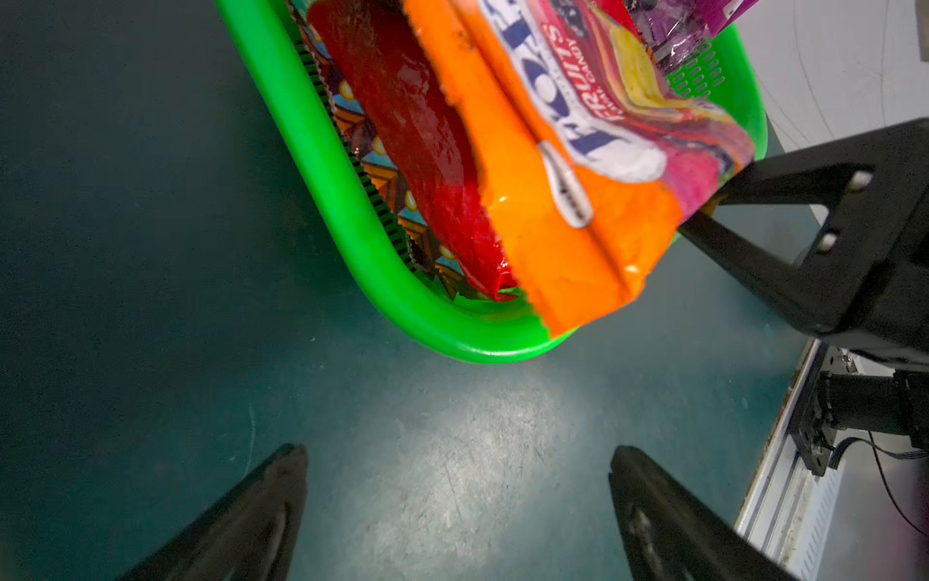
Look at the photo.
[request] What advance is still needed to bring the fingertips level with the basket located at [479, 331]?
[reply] about 3.8 cm
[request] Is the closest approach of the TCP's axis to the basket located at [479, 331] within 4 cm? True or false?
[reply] true
